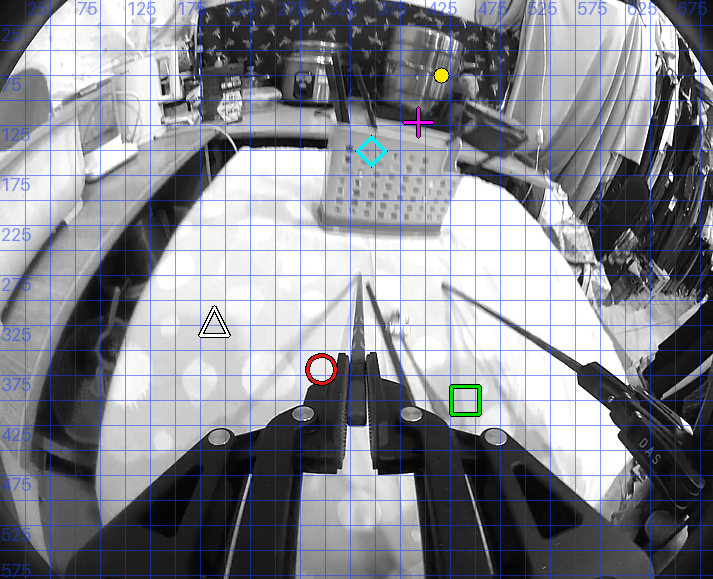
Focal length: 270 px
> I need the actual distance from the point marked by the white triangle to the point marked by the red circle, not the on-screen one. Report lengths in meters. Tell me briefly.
Around 0.117 m.
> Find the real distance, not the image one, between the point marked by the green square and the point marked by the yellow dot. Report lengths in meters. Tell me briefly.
I get 0.927 m.
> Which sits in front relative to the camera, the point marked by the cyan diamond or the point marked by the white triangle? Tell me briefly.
That would be the point marked by the white triangle.
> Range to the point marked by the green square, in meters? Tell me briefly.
Close to 0.235 m.
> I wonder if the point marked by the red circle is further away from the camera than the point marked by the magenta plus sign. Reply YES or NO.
NO
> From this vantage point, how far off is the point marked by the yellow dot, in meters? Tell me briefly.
0.662 m, roughly.
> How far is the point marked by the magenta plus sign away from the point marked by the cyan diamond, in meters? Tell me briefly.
~0.674 m
